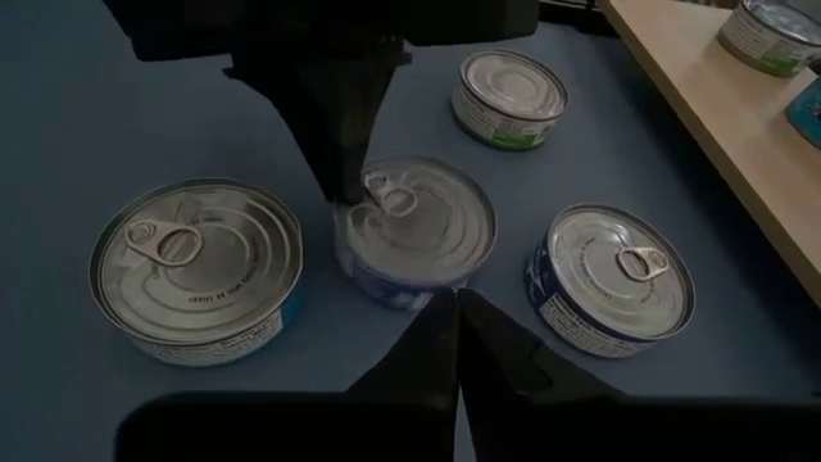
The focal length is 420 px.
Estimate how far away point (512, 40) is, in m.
0.414
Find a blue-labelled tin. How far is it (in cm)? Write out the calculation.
Position in the image: (417, 225)
Edge pixels: (366, 293), (457, 171)
Size in the image = √((457 − 366)² + (293 − 171)²) = 152 px
Real size ≈ 8.7 cm
Distance = focal length × real size / size in the image = 420 × 8.7 / 152 = 24.0 cm
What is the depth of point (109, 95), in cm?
26.5
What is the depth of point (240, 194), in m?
0.203
